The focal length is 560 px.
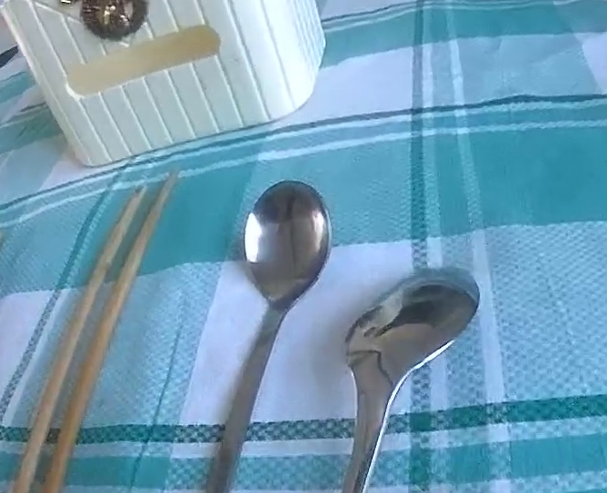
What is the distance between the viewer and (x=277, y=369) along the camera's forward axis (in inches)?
7.10

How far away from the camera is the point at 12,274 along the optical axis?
0.279m

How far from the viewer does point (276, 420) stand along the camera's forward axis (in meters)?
0.166

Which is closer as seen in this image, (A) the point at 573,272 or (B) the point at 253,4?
(A) the point at 573,272

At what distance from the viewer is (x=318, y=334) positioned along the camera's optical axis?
7.33 inches

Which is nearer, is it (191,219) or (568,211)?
(568,211)

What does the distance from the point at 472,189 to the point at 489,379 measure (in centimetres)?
9.2

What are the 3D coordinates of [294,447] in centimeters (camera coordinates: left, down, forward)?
(0.3, 5.8, 15.7)

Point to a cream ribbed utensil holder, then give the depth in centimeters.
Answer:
(179, 30), 27.3 centimeters

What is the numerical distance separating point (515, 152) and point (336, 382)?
132 mm

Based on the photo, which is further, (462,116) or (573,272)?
(462,116)

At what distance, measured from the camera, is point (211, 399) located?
0.179 metres

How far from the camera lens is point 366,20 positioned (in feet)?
1.286

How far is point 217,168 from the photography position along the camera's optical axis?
287mm

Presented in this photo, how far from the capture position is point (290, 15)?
0.951 ft

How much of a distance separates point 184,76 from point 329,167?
0.335ft

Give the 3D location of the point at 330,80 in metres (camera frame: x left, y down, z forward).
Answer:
(-0.014, -0.101, 0.328)
